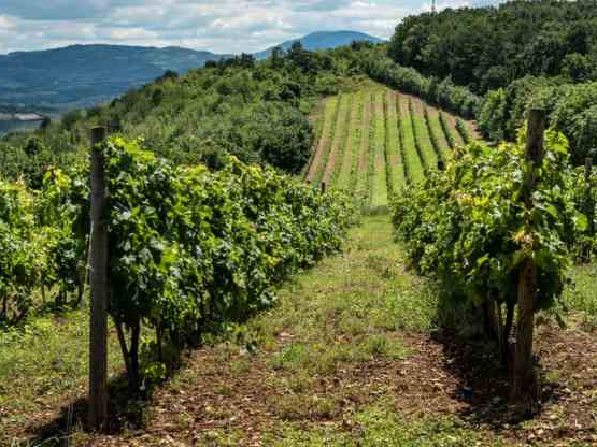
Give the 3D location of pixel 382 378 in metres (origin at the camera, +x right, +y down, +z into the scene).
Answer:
(1.17, 2.17, 8.66)

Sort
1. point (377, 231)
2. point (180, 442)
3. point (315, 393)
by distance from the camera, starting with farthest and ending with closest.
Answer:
point (377, 231), point (315, 393), point (180, 442)

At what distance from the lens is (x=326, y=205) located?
26.9 meters

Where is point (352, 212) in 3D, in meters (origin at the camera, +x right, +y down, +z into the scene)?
(3.41, -0.72, 39.29)

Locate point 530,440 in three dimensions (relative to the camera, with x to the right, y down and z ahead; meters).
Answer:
(2.40, 2.24, 6.38)

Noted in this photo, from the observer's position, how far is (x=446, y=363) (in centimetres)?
929

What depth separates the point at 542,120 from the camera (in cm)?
698

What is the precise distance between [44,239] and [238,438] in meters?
8.79

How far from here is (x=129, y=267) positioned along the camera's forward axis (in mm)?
6976

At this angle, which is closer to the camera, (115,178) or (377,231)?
(115,178)

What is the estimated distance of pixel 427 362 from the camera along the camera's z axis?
369 inches

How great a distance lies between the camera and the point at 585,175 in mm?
19336

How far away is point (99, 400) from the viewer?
6.76 meters

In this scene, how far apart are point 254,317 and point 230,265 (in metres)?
1.89

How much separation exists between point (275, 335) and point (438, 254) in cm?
330

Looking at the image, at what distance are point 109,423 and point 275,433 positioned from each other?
1.89m

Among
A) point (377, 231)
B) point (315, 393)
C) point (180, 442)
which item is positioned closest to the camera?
point (180, 442)

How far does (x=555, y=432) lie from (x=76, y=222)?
5.85 metres

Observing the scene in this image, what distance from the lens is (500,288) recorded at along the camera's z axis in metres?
7.57

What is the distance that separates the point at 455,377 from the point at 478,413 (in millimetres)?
1465

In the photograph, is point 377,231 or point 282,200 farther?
point 377,231

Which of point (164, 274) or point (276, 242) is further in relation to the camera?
point (276, 242)

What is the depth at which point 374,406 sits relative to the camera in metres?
7.57
